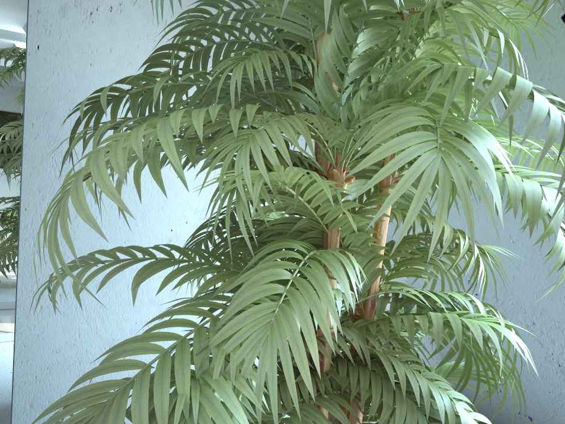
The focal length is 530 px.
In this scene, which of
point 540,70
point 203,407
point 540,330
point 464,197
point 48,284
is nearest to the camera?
point 464,197

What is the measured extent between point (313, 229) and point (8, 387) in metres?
1.29

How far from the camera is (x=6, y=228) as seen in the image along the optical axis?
1.59 meters

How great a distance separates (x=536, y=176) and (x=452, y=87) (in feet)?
3.85

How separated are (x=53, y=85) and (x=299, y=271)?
3.69ft

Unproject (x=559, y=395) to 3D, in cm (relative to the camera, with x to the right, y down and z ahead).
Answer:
(113, 75, 215)

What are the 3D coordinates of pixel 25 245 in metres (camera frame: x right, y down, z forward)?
(-0.79, 0.10, 1.60)

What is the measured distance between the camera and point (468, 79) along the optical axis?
0.59m

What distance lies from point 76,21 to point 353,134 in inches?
48.9

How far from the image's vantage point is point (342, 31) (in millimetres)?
787

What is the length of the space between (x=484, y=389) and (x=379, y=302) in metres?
0.36

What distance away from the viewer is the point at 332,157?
2.64ft

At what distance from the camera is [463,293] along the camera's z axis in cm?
223

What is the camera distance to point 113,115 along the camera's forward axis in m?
0.86

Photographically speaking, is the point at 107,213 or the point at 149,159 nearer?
the point at 149,159

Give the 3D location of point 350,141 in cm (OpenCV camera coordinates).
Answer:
(10, -11, 80)

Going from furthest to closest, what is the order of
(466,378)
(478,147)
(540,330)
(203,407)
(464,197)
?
(540,330), (466,378), (203,407), (478,147), (464,197)

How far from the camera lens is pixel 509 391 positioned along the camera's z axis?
7.90 ft

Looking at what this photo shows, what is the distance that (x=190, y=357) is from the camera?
0.61 metres

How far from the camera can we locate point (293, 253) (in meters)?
0.70

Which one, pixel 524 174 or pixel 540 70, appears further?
pixel 540 70

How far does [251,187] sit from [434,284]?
2.48ft

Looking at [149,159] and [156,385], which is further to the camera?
[149,159]
